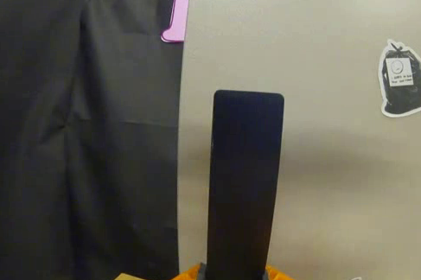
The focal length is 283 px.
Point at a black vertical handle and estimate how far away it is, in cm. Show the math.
Position in the image: (245, 191)
Edges: (209, 204), (274, 207)
Size in pixels = sqrt((274 - 209)^2 + (207 - 204)^2) = 65 px
True size: about 2.9 cm
Distance = focal length * true size / size in pixels = 283 * 2.9 / 65 = 12.6 cm
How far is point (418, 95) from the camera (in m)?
0.161
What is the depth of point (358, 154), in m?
0.167
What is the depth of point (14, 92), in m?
0.659
